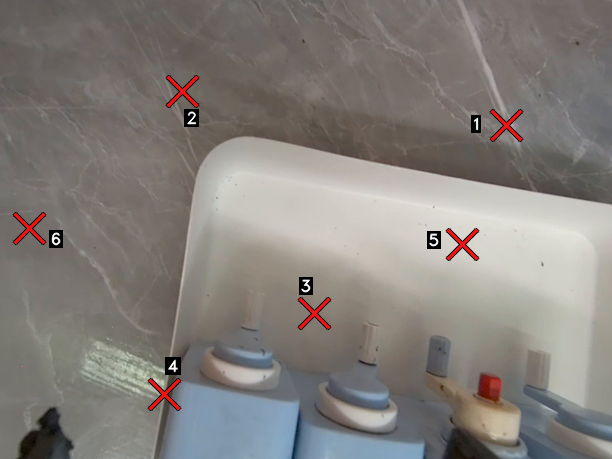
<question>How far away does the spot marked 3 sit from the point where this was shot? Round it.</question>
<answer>That's 23 cm.</answer>
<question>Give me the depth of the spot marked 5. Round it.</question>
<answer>The camera is 26 cm from the spot marked 5.</answer>
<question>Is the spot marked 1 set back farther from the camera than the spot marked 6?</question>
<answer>Yep.</answer>
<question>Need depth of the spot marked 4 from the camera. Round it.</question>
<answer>About 18 cm.</answer>
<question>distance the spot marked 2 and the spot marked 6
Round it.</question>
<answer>Approximately 12 cm.</answer>
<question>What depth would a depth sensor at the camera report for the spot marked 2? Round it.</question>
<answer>23 cm, roughly.</answer>
